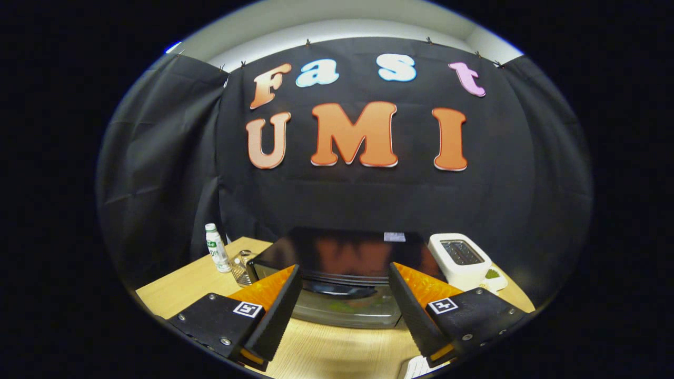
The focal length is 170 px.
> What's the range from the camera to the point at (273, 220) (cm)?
Maybe 73.7 centimeters.
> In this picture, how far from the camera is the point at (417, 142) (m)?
0.554 meters or so.
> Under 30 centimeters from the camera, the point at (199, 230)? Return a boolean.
false
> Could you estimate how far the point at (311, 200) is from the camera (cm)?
Maybe 67.6 centimeters.
